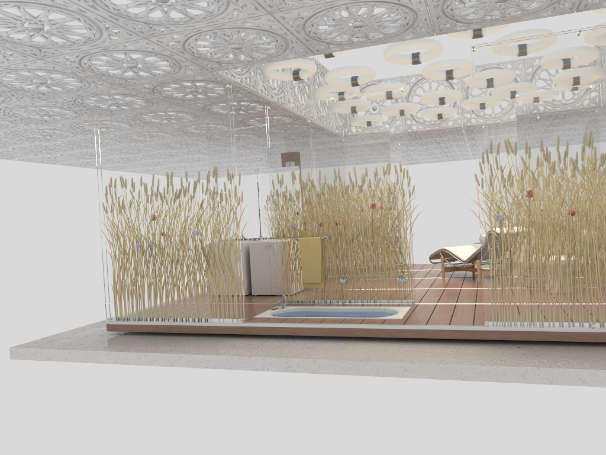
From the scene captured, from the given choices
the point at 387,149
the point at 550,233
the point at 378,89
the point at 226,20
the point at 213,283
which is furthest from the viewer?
the point at 378,89

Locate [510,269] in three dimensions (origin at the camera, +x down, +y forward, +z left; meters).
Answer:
(0.38, 4.79, -1.89)

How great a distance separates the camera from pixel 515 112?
15.5 feet

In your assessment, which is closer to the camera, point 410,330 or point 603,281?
point 603,281

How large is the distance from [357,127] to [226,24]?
2.45m

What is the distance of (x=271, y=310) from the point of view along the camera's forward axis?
6389 millimetres

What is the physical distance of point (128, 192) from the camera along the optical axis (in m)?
6.14

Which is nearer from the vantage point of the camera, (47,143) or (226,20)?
(226,20)

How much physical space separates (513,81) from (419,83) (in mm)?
6693

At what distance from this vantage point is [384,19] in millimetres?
4578

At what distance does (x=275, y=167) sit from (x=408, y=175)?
1.71m

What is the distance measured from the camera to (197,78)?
6095 mm

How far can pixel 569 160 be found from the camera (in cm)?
460

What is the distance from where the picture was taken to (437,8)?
4391mm

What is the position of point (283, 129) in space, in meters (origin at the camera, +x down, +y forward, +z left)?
(-1.27, 6.81, 0.26)

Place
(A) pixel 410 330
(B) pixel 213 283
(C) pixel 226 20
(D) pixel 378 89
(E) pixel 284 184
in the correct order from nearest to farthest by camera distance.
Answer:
(C) pixel 226 20 < (A) pixel 410 330 < (B) pixel 213 283 < (E) pixel 284 184 < (D) pixel 378 89

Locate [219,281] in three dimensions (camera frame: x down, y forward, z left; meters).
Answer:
(0.60, 5.78, 0.92)

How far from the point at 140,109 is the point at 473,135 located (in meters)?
8.43

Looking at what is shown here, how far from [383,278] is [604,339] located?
250 centimetres

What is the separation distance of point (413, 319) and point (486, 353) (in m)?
0.96

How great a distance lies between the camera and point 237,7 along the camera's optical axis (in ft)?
13.6

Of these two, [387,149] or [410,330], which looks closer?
[410,330]

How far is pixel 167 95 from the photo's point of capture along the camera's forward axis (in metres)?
5.92
